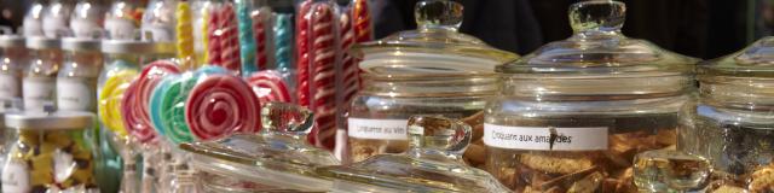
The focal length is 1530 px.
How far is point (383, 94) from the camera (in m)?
1.275
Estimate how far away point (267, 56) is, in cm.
156.7
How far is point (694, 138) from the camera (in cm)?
107.8
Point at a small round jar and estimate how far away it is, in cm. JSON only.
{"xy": [79, 75], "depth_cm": 175.3}
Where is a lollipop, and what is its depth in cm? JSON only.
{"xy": [143, 99], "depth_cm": 151.4}
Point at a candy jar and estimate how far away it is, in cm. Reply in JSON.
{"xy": [41, 71], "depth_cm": 178.5}
